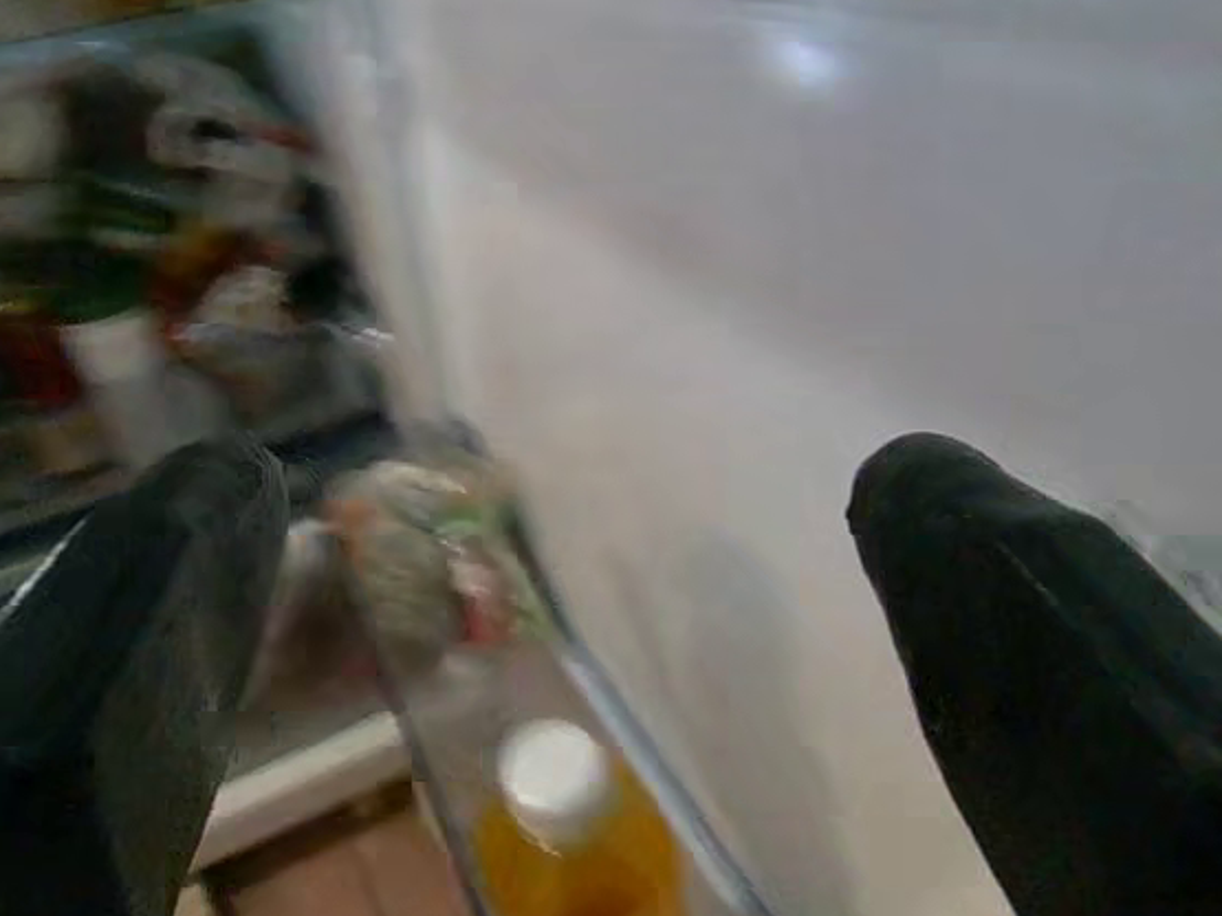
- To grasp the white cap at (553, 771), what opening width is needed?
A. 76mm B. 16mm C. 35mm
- C. 35mm
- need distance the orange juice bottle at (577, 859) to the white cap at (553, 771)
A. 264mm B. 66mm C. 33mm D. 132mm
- C. 33mm
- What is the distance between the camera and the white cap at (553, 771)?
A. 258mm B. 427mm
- A. 258mm
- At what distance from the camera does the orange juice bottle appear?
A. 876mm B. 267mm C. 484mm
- B. 267mm
